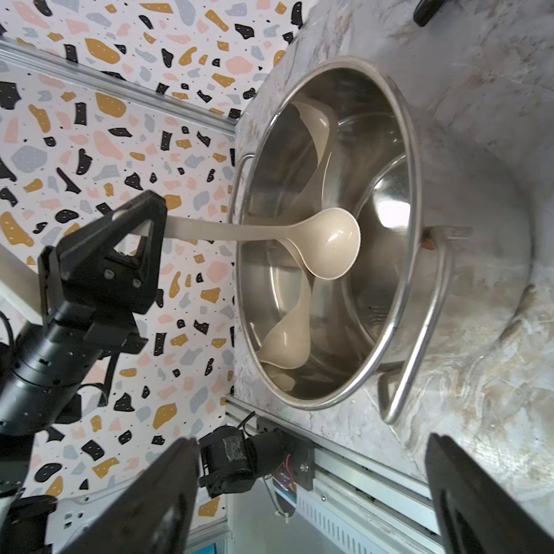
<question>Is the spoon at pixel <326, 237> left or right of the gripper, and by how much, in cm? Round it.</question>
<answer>1 to the right</answer>
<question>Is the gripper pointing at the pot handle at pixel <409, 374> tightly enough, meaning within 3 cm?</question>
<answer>No</answer>
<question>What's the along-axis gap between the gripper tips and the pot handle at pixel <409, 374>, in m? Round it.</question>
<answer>0.05</answer>
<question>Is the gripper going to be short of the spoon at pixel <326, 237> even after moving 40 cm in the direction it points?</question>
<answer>No</answer>
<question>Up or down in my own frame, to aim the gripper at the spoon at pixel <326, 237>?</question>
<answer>down</answer>
